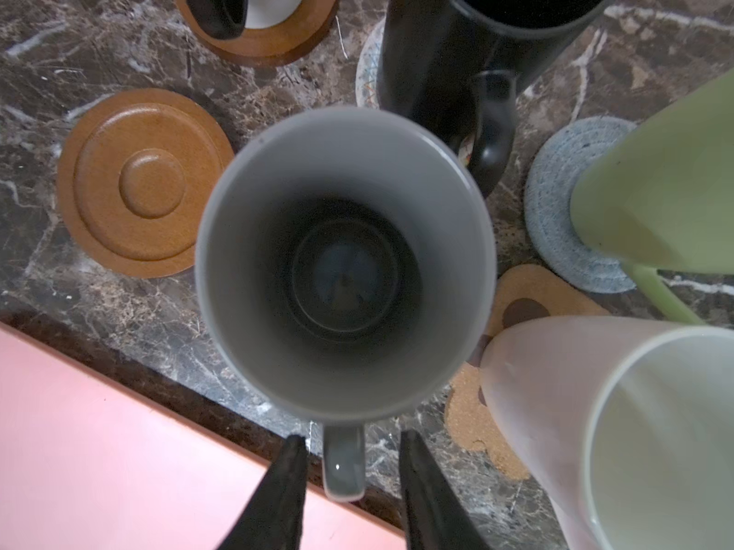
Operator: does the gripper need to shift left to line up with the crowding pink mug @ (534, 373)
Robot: Nope.
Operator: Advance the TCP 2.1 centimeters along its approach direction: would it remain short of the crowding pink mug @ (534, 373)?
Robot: Yep.
